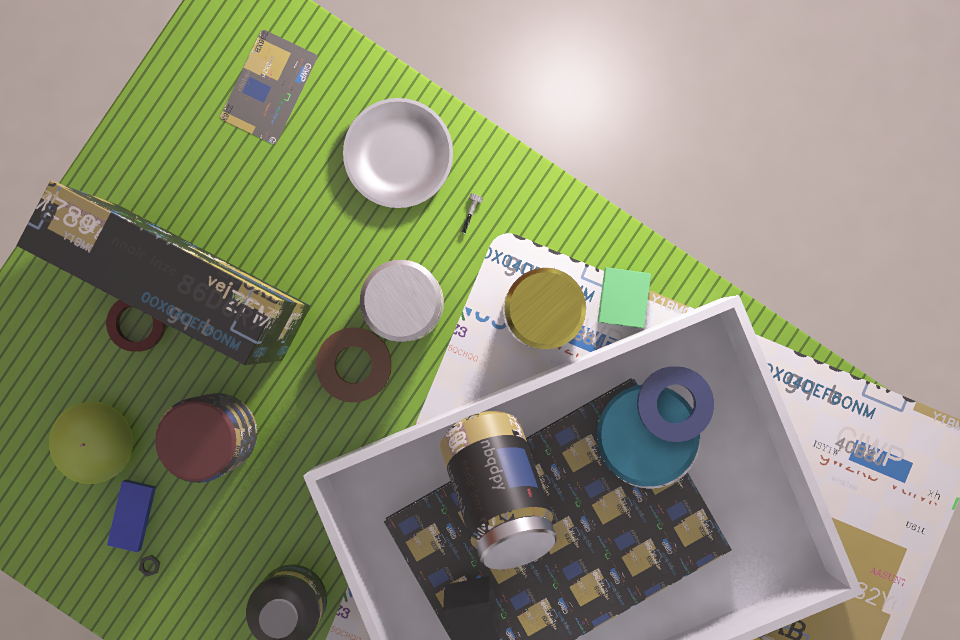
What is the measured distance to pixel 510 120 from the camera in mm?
2436

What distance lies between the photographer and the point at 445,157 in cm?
177.8

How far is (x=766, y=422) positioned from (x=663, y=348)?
10.8 cm

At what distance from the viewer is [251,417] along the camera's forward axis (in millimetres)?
1765

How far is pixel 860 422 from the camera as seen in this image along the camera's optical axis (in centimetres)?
178.9

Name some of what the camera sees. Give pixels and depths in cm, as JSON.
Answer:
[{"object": "block", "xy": [131, 515], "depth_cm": 176.7}]

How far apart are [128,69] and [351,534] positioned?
867 mm

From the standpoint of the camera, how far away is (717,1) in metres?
2.437

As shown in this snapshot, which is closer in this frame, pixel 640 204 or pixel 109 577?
pixel 109 577

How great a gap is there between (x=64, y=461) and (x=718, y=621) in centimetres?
56.8

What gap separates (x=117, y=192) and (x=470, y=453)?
0.401 metres

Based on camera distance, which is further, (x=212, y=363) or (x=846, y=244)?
(x=846, y=244)

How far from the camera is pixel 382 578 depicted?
5.855 feet

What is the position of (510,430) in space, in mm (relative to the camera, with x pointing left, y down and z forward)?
(-24, 89, 1661)

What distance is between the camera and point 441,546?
1.750 m

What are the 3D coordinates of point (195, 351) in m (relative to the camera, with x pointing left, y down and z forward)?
(0.246, 0.027, 1.790)

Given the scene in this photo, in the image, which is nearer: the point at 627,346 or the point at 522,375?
the point at 627,346

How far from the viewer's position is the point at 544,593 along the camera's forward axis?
1.750 metres
